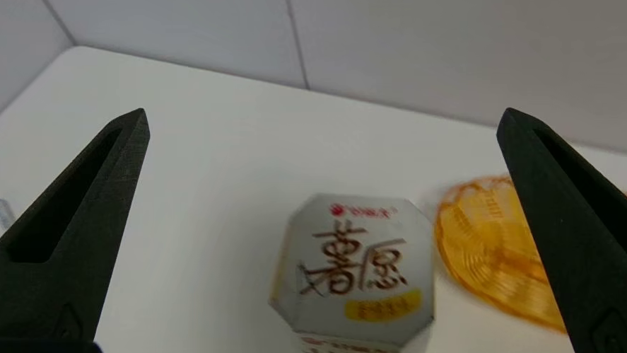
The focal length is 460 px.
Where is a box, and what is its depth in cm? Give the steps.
Position in the image: (352, 282)
Edges: (272, 286), (432, 297)
Size in the image = √((432 - 272)² + (297 - 286)²) = 160 px
Physical size ≈ 6.0 cm
Depth = focal length · physical size / size in the image = 460 · 6.0 / 160 = 17.2 cm
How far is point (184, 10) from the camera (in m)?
0.533
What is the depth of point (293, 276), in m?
0.179
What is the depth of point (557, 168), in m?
0.094
